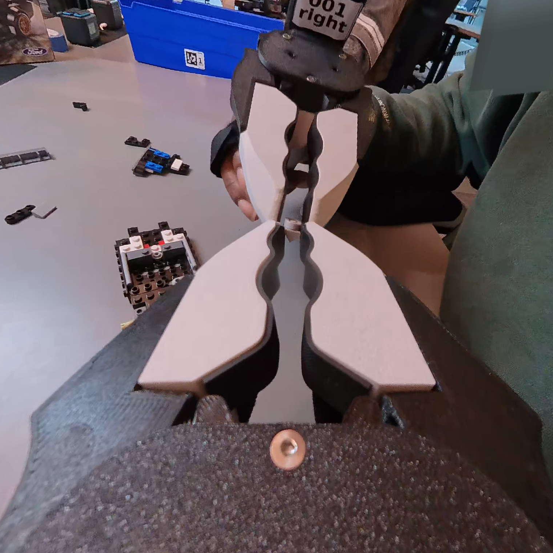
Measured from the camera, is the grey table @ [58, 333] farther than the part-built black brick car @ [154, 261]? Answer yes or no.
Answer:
no
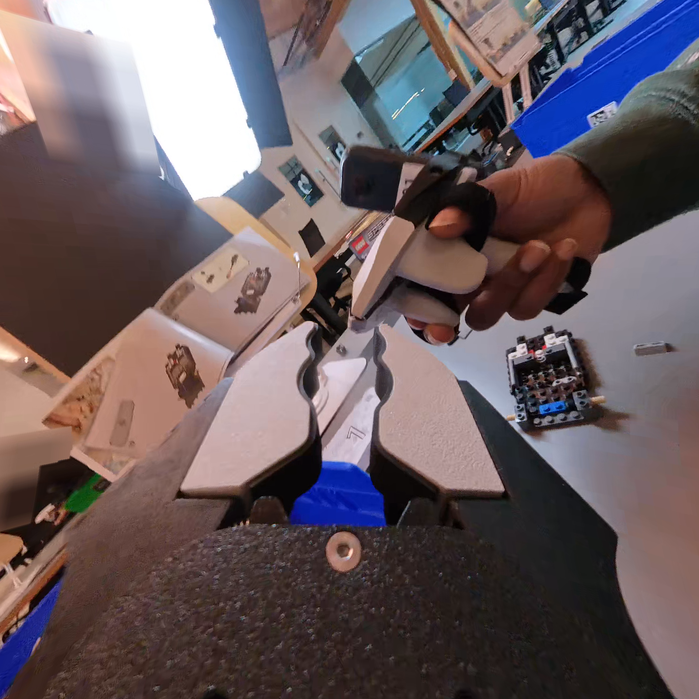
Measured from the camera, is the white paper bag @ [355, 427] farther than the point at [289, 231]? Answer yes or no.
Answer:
no
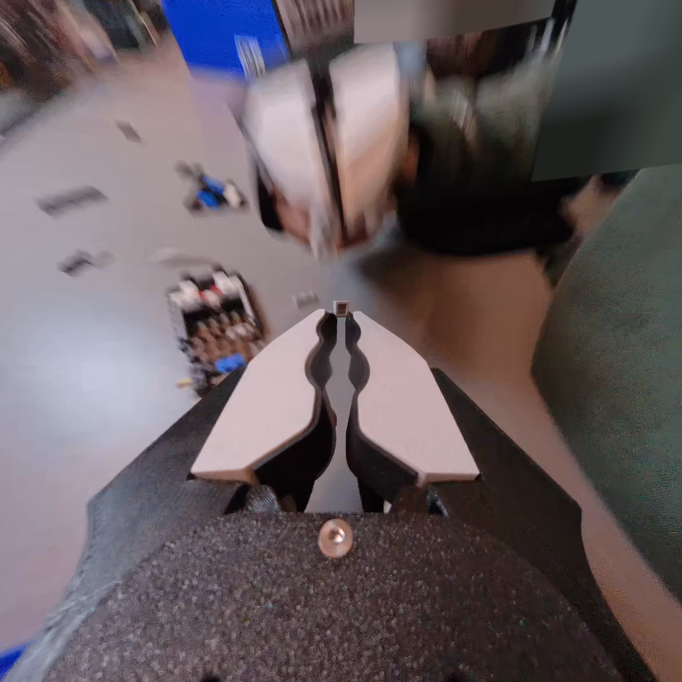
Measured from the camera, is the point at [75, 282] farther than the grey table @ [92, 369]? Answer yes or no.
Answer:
yes
